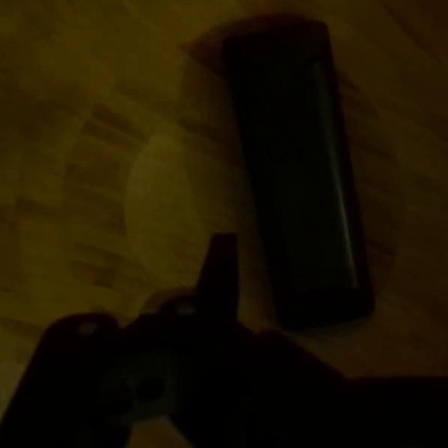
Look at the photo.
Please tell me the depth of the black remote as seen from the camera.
28.8cm
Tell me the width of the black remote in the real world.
5.4cm
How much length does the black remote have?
17.2cm
